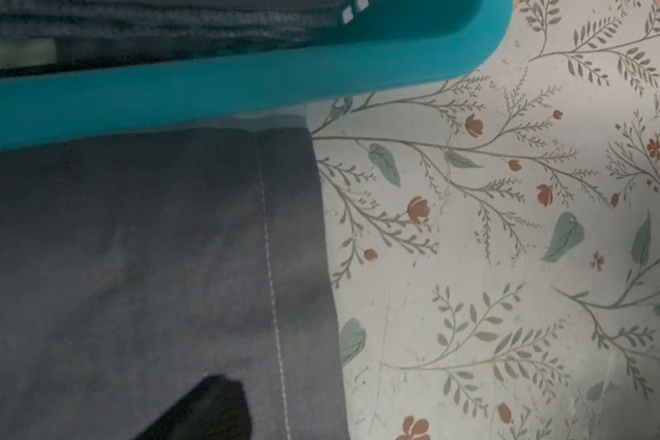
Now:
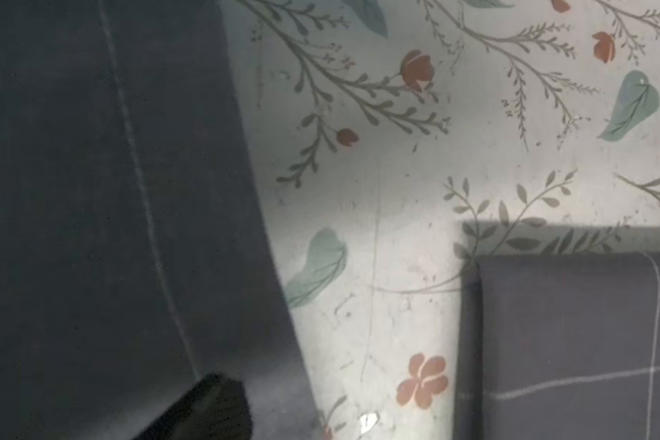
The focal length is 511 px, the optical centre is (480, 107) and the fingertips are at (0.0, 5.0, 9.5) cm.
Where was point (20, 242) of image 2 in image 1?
[205, 310]
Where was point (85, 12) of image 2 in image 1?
[252, 180]
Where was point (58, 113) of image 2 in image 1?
[233, 236]
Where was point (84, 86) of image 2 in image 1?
[247, 222]
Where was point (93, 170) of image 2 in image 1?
[247, 269]
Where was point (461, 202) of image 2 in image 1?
[443, 303]
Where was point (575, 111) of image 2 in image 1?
[524, 240]
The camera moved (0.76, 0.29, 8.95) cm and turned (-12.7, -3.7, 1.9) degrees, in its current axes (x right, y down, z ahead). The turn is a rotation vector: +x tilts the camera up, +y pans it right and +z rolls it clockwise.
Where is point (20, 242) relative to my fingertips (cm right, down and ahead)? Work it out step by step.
In image 1: (205, 310)
Lens distortion: small
With the camera's turn undone = (205, 310) rotated by (12.7, 3.7, -1.9) degrees = (265, 191)
Disparity in x = 265 − 20 = 245 px
Pixels from centre = 265 − 480 = -215 px
Depth = (focal length × move right − pixels from centre × move ahead) / disparity = (511 × 0.76 − (-215) × 8.95) / 245 = (388.36 − (-1924.25)) / 245 = 2312.61 / 245 = 9.4 cm
Right of the camera ≈ -8.5 cm
Down from the camera ≈ 2.3 cm
Offset = (right, down, depth) − fingertips = (-8.5, 2.3, 9.4) − (0.0, 5.0, 9.5) = (-8.5, -2.7, -0.1) cm
Would closing now pinch that exact spot? no
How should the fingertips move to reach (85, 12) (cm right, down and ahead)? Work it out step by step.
In image 1: (252, 180)
Lens distortion: small
With the camera's turn undone = (252, 180) rotated by (12.7, 3.7, -1.9) degrees = (293, 72)
Disparity in x = 293 − 85 = 208 px
Pixels from centre = 293 − 480 = -187 px
Depth = (focal length × move right − pixels from centre × move ahead) / disparity = (511 × 0.76 − (-187) × 8.95) / 208 = (388.36 − (-1673.65)) / 208 = 2062.01 / 208 = 9.9 cm
Right of the camera = (x − centre x) × depth / focal length = (85 − 480) × 9.9 / 511 = -7.7 cm
Down from the camera = (y − centre y) × depth / focal length = (12 − 107) × 9.9 / 511 = -1.8 cm
Offset = (right, down, depth) − fingertips = (-7.7, -1.8, 9.9) − (0.0, 5.0, 9.5) = (-7.7, -6.8, 0.4) cm
Would closing now pinch that exact spot? no
